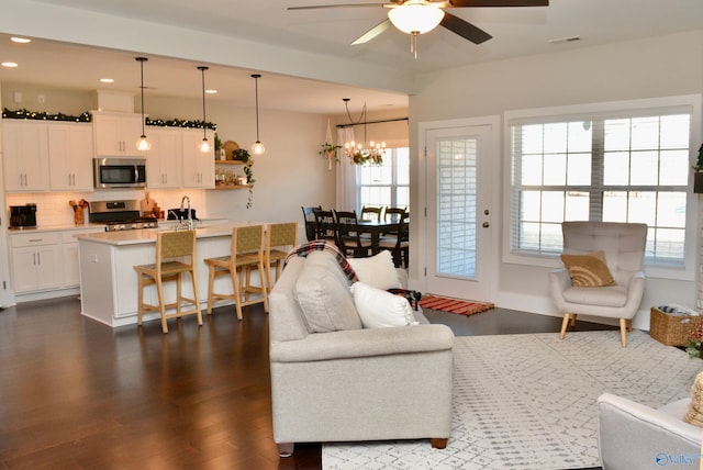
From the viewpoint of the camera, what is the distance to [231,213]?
9.71m

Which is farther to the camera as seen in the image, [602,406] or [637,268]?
[637,268]

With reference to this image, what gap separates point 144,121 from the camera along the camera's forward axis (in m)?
7.98

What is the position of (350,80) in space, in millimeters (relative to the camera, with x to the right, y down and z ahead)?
(-6, -1718, 6227)

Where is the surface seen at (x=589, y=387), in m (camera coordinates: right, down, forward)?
(1.66, 1.06, 3.90)

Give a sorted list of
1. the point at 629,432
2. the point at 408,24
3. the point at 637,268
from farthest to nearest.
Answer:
the point at 637,268, the point at 408,24, the point at 629,432

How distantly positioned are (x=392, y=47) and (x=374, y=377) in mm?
3784

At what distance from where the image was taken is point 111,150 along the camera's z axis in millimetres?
7777

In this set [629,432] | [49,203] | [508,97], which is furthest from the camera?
[49,203]

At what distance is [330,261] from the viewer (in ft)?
11.6

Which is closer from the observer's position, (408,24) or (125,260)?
(408,24)

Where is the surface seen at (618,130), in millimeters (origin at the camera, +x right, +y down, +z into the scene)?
(2623, -1029, 5484)

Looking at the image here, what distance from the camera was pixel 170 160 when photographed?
8.42 m

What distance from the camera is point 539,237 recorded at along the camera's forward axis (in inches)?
240

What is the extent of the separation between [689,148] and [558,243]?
151 centimetres

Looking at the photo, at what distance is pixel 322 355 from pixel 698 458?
1665 millimetres

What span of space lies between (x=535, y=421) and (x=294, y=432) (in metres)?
1.47

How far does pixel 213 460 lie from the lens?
2.92 metres

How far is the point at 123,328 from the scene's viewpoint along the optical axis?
18.3ft

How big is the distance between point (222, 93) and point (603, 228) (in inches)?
220

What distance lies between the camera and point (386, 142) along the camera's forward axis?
409 inches

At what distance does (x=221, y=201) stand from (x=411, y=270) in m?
3.90
